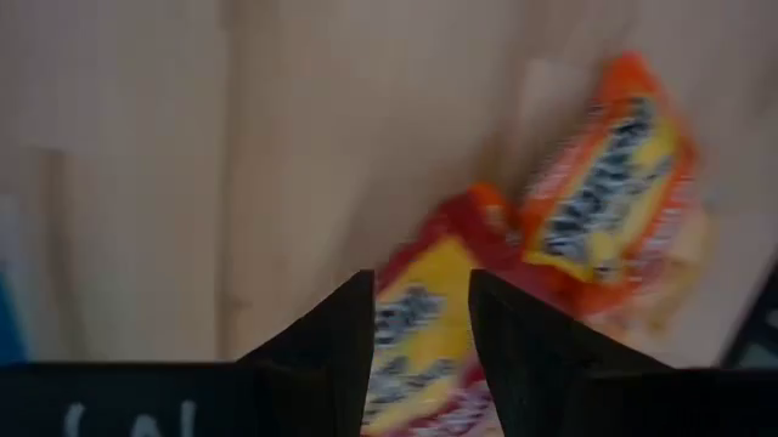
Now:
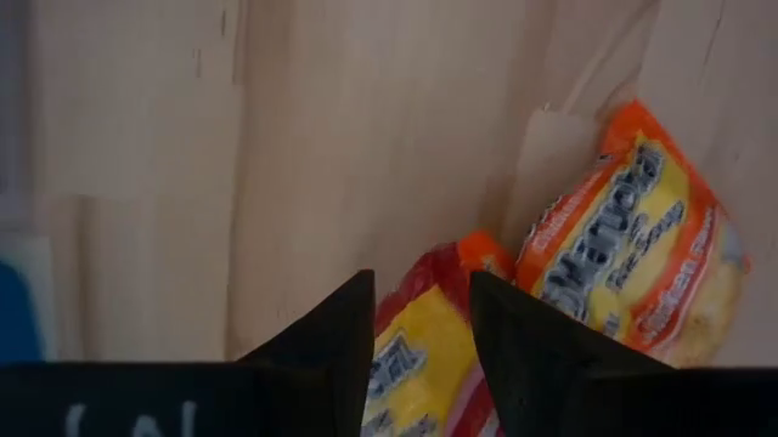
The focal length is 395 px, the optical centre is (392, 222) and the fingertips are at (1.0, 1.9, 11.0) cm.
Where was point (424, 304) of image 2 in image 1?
[439, 253]
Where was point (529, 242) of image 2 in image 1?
[531, 192]
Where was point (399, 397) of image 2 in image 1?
[413, 344]
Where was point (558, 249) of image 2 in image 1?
[558, 199]
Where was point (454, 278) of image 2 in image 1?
[470, 226]
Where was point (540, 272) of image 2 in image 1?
[542, 220]
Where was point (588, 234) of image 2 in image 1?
[586, 185]
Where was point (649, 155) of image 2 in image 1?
[641, 110]
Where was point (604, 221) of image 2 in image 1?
[600, 173]
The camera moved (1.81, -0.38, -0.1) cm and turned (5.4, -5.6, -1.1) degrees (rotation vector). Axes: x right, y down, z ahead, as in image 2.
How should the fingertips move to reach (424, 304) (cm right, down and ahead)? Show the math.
In image 1: (439, 253)
Lens distortion: small
Corrected for the turn = (439, 253) rotated by (-5.4, 5.6, 1.1) degrees = (479, 293)
Parallax in x = 479 - 424 = 55 px
Pixels from centre = 479 - 392 = 87 px
Depth = (focal length × move right - pixels from centre × move ahead) / parallax = (395 × 1.81 - 87 × (-0.1)) / 55 = (714.95 - (-8.7)) / 55 = 723.65 / 55 = 13.2 cm
Right of the camera = (x - centre x) × depth / focal length = (424 - 392) × 13.2 / 395 = 1.1 cm
Down from the camera = (y - centre y) × depth / focal length = (304 - 222) × 13.2 / 395 = 2.7 cm
From the fingertips = (right, down, depth) - fingertips = (1.1, 2.7, 13.2) - (1.0, 1.9, 11.0) = (0.1, 0.8, 2.2) cm
Would closing now pinch that exact spot? no
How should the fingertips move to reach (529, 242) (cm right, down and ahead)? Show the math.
In image 1: (531, 192)
Lens distortion: small
Corrected for the turn = (531, 192) rotated by (-5.4, 5.6, 1.1) degrees = (576, 232)
Parallax in x = 576 - 529 = 47 px
Pixels from centre = 576 - 392 = 184 px
Depth = (focal length × move right - pixels from centre × move ahead) / parallax = (395 × 1.81 - 184 × (-0.1)) / 47 = (714.95 - (-18.4)) / 47 = 733.35 / 47 = 15.6 cm
Right of the camera = (x - centre x) × depth / focal length = (529 - 392) × 15.6 / 395 = 5.4 cm
Down from the camera = (y - centre y) × depth / focal length = (242 - 222) × 15.6 / 395 = 0.8 cm
From the fingertips = (right, down, depth) - fingertips = (5.4, 0.8, 15.6) - (1.0, 1.9, 11.0) = (4.4, -1.1, 4.6) cm
Would closing now pinch that exact spot? no
